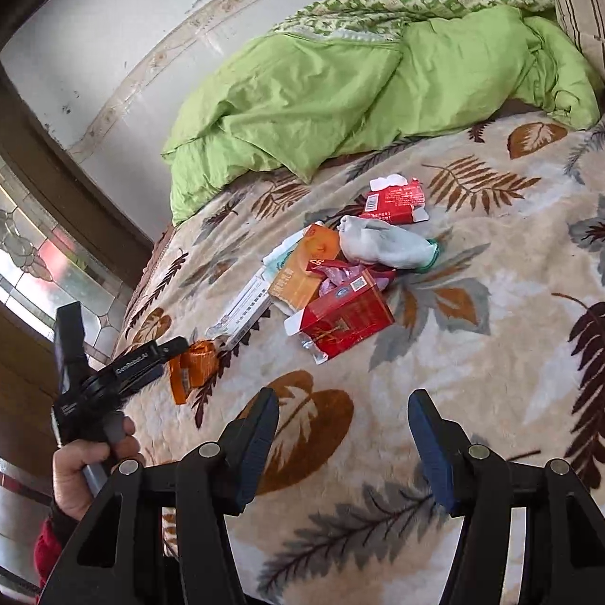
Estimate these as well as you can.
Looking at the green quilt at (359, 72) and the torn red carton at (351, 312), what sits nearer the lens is the torn red carton.
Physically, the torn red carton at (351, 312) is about 8.1 cm in length.
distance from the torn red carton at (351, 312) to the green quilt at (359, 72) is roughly 47.9 cm
